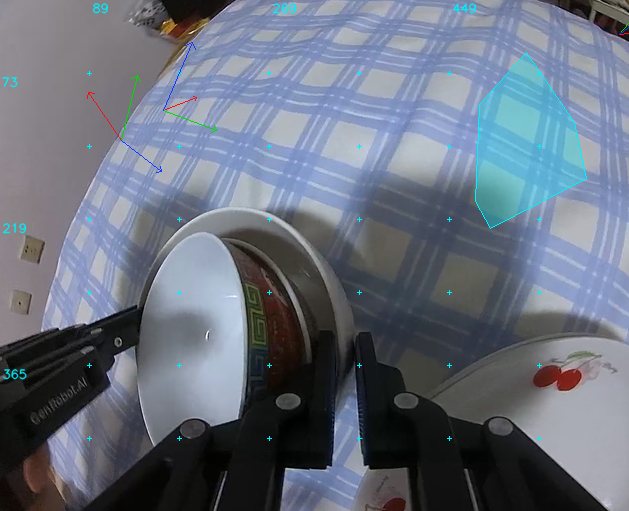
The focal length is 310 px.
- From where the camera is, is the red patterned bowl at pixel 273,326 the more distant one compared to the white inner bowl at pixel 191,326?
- No
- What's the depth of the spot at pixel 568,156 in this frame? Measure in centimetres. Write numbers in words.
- Thirteen centimetres
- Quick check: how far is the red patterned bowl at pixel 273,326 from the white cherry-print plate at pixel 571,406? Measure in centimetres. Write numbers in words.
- Fifteen centimetres
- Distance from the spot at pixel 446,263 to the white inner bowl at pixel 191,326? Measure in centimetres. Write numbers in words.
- Fourteen centimetres
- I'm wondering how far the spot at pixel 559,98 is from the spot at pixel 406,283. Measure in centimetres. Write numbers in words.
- Eighteen centimetres
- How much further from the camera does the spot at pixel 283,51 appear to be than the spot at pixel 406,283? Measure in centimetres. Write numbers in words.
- Eight centimetres
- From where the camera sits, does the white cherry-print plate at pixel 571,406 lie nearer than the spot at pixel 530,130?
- Yes
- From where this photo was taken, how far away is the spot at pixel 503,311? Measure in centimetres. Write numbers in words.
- Thirteen centimetres
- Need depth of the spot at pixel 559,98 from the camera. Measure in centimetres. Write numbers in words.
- Fourteen centimetres
